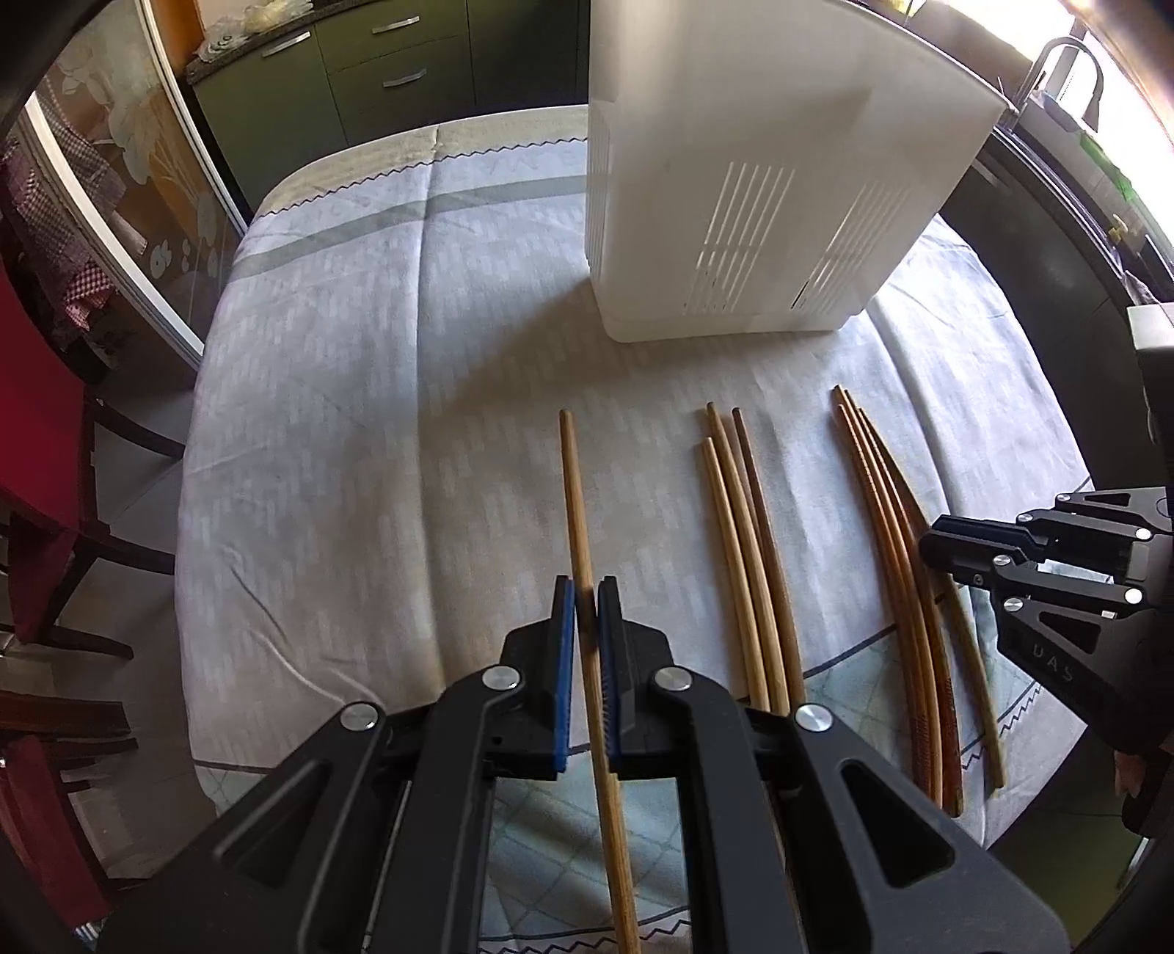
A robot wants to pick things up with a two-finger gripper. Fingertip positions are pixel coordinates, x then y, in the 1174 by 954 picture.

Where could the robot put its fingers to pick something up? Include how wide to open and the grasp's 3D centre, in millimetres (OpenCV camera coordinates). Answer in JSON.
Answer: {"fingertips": [[539, 483], [605, 481]], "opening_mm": 24, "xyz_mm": [-4, 0, 166]}

